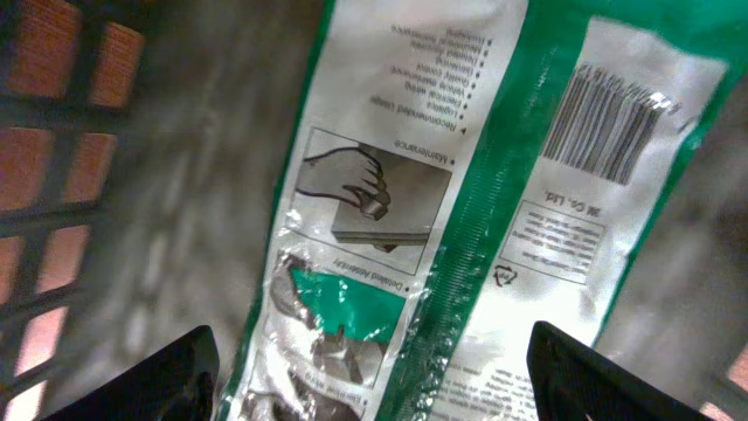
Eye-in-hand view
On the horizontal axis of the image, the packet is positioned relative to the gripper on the right.
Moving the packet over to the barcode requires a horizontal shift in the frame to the right.
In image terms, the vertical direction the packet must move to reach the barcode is up.
